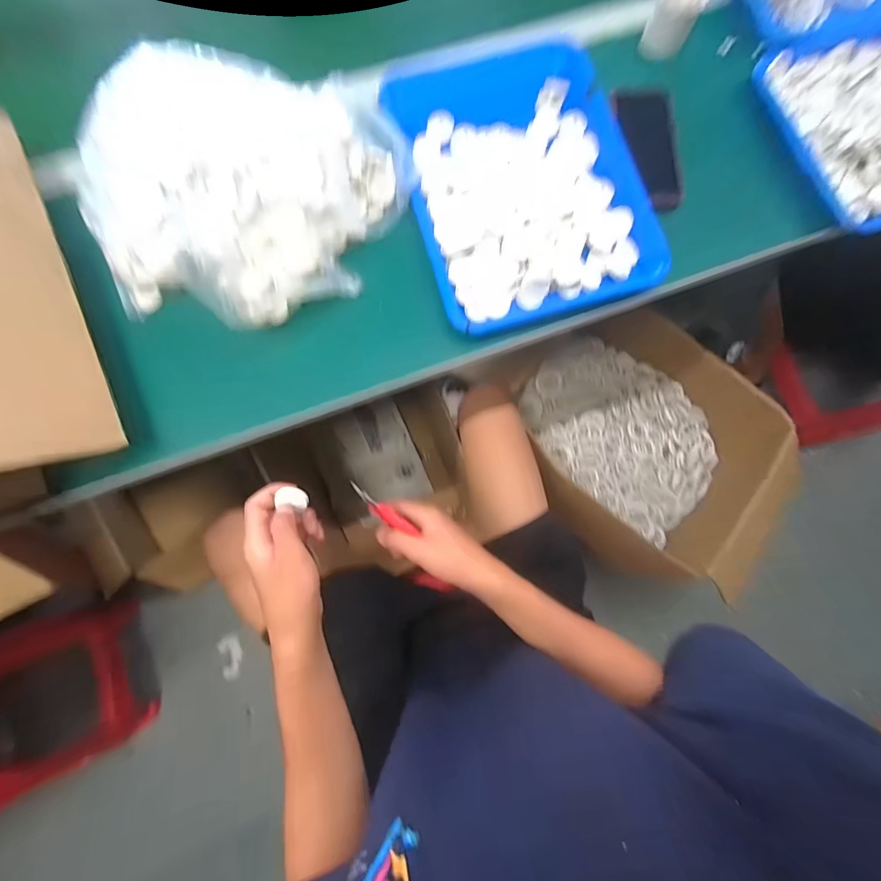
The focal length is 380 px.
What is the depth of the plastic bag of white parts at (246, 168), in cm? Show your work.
Edges: (76, 183), (414, 183)
Actual size ≈ 33.3 cm
Apparent size = 414 - 76 = 338 px
Depth = focal length * actual size / apparent size = 380 * 33.3 / 338 = 37.4 cm
